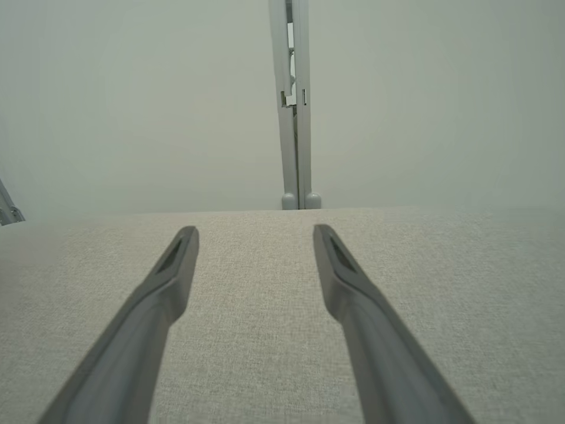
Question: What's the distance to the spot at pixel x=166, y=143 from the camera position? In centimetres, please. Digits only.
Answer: 75.0

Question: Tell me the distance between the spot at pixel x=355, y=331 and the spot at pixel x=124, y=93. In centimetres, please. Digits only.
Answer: 81.9

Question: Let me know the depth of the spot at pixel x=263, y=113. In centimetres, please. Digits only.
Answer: 70.0

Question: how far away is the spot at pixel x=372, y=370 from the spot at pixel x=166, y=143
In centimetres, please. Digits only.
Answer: 79.0

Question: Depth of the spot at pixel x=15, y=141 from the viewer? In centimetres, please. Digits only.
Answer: 77.7

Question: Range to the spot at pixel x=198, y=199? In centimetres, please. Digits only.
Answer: 82.5

